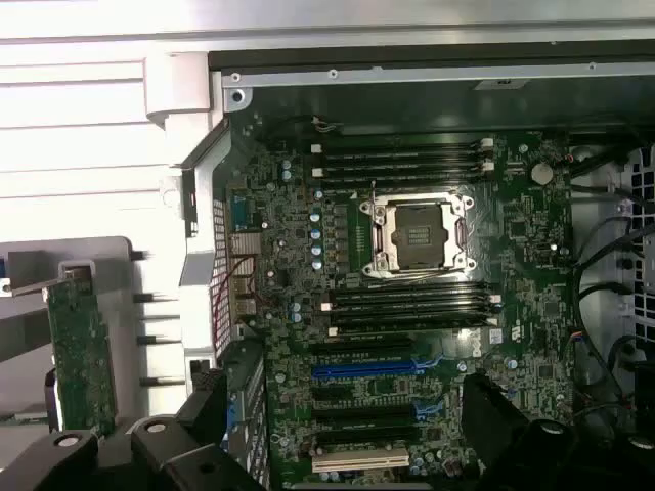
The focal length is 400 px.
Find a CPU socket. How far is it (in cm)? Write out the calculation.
Pixel: (420, 232)
Opposite edges: (372, 238), (467, 233)
Apparent span = √((467 - 372)² + (238 - 233)²) = 95 px
True span ≈ 8.5 cm
Distance = focal length × true span / apparent span = 400 × 8.5 / 95 = 35.8 cm
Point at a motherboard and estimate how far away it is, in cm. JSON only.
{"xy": [401, 261], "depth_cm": 35.7}
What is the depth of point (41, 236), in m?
0.37
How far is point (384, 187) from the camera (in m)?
0.36
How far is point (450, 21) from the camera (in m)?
0.36
